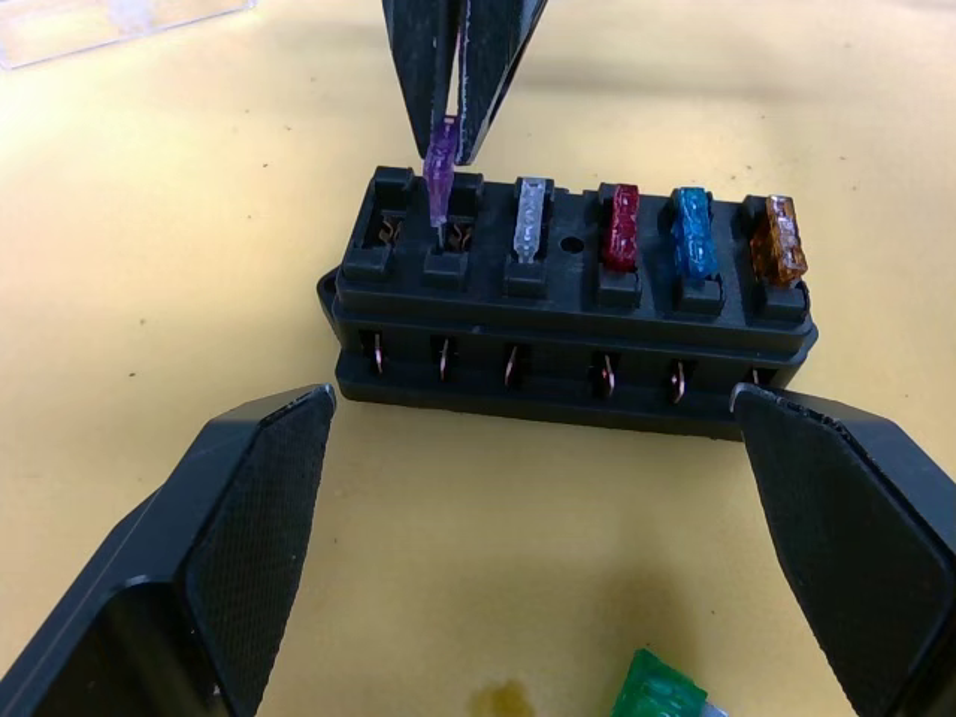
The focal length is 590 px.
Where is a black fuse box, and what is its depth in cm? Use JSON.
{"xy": [456, 327], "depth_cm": 11.4}
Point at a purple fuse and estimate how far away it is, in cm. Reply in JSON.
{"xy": [439, 157], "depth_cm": 10.8}
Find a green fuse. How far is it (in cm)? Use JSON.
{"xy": [655, 690], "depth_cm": 9.3}
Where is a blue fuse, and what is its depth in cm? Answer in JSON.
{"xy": [695, 257], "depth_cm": 10.8}
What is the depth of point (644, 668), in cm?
9.6
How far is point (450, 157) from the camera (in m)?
0.109
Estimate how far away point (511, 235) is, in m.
0.120
